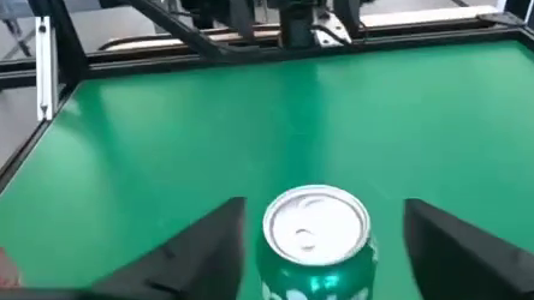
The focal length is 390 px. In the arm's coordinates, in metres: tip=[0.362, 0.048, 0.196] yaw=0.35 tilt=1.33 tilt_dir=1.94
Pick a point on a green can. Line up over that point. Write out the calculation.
Green can: pixel (314, 267)
Going straight down, the gripper lands: below the picture
Gap right in the picture ≈ -0.006 m
Gap up in the picture ≈ 0.034 m
Picture right, in the arm's axes = (cos(yaw), sin(yaw)) = (cos(0.35), sin(0.35)) = (0.939, 0.343)
Picture up, in the arm's axes = (-sin(yaw), cos(yaw)) = (-0.343, 0.939)
Move = gap right × picture right + gap up × picture up = -0.006 × (0.939, 0.343) + 0.034 × (-0.343, 0.939) = (-0.017, 0.030) m
Target = tip + move = (0.362, 0.048) + (-0.017, 0.030) = (0.345, 0.078) m
Length of the move = √((-0.017)² + 0.030²) = 0.034 m
Lined up already (within 0.02 m)? 0.034 ≥ 0.02, so no
